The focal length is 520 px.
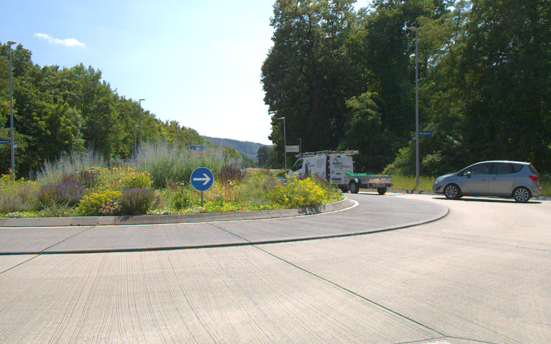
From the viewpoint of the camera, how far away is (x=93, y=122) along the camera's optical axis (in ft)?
234

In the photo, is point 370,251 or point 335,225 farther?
point 335,225

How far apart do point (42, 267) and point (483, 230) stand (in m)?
8.58

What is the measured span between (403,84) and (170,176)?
43.5 metres

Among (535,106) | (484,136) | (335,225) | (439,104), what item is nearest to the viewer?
(335,225)

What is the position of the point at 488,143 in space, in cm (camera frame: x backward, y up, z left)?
(-3667, 191, -1525)

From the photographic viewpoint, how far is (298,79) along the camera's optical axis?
2237 inches

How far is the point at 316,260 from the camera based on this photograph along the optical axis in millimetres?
7791

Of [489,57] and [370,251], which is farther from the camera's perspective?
[489,57]

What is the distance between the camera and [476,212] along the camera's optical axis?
14638 millimetres

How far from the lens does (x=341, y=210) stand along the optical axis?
584 inches

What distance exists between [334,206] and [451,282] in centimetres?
848

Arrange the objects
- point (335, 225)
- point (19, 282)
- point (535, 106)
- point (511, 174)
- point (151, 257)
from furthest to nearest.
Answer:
point (535, 106), point (511, 174), point (335, 225), point (151, 257), point (19, 282)

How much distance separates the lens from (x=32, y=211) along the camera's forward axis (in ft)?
41.3

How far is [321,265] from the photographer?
7495 mm

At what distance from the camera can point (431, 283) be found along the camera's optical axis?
20.7 ft

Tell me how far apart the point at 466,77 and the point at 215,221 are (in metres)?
37.8

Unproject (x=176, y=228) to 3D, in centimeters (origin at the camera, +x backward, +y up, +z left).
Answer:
(-1092, -113, 206)

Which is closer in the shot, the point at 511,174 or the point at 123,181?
the point at 123,181

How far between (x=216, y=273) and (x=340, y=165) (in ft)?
68.0

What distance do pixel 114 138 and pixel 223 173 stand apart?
60.4 m

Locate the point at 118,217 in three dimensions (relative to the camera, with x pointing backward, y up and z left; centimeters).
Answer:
(-1163, -96, 349)

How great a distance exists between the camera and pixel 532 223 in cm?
1237
